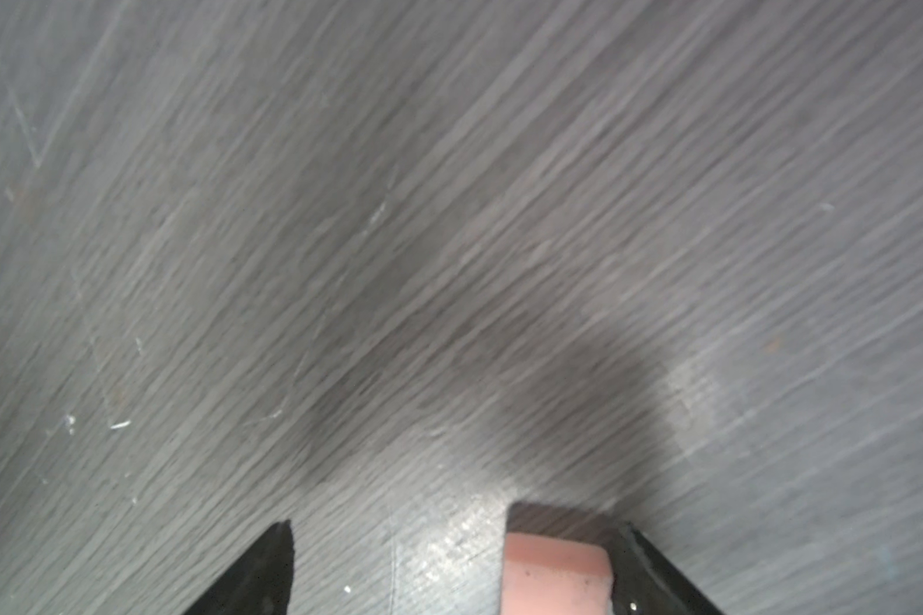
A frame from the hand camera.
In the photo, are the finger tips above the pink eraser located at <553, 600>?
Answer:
Yes
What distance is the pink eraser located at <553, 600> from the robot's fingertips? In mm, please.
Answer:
About 23 mm
